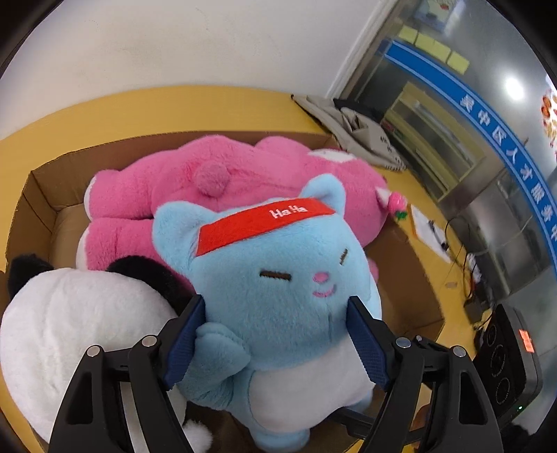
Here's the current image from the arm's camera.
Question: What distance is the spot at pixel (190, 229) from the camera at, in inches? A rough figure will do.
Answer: 5

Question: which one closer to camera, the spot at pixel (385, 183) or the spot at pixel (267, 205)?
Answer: spot at pixel (267, 205)

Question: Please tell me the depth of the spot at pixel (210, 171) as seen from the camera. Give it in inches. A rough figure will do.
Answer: 6

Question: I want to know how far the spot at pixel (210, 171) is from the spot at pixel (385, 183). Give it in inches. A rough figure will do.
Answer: 7

